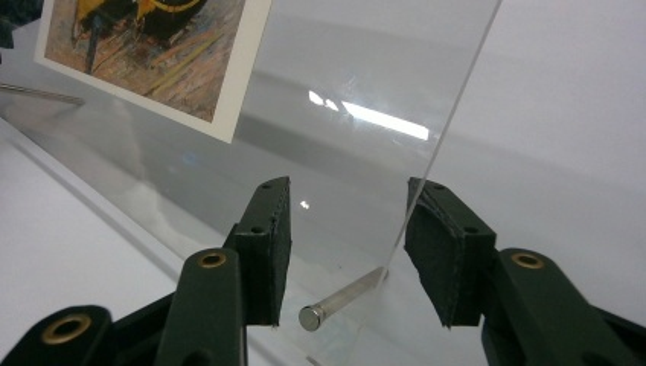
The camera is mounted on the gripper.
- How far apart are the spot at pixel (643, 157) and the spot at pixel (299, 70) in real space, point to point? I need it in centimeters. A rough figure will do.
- 24 cm
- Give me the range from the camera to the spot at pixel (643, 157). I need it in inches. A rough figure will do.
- 7 in
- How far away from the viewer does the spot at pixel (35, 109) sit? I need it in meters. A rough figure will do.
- 0.30 m
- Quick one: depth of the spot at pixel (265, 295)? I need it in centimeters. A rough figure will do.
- 8 cm
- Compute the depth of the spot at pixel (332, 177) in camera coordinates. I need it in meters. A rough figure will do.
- 0.20 m
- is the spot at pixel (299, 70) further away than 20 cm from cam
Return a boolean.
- True
